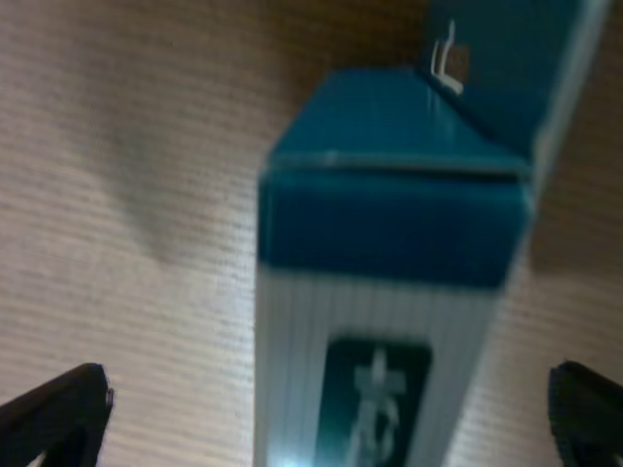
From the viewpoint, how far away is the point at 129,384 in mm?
154

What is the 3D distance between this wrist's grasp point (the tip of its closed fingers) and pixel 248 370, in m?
0.058

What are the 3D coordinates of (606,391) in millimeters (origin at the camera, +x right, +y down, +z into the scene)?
(54, 29, 73)

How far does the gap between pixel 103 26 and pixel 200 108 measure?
2.8 centimetres

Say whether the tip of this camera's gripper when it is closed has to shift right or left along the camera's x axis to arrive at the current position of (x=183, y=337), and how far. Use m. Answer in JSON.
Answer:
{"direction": "left", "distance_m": 0.048}

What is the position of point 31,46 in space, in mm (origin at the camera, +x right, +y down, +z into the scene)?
(-68, -46, 108)

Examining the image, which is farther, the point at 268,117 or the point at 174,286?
the point at 174,286

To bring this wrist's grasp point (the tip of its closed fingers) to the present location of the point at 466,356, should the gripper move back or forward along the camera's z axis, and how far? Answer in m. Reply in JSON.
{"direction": "back", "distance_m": 0.052}

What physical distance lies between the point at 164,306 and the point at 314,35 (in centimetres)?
9.3

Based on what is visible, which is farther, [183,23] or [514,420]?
[514,420]

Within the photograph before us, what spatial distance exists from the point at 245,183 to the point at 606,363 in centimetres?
12.7

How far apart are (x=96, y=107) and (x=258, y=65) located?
44 millimetres

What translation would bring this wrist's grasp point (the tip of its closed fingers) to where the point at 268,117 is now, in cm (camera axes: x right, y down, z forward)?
(-1.7, -6.3, 1.3)

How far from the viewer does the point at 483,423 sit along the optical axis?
5.70 inches

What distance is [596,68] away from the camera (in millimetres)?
94

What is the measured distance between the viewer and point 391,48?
98 millimetres

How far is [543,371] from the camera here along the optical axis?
133 mm

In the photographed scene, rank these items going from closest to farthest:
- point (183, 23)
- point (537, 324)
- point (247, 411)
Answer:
point (183, 23) → point (537, 324) → point (247, 411)

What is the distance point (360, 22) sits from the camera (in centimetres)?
9.6

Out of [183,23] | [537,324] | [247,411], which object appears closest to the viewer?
[183,23]

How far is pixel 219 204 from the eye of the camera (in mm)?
120

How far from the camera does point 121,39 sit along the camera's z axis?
10.4cm

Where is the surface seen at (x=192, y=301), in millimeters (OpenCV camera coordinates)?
(-37, 21, 135)

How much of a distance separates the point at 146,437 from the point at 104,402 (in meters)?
0.083

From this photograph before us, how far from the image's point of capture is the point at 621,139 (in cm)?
10.0

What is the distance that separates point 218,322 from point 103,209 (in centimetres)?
4.8

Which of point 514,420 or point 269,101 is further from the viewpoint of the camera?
point 514,420
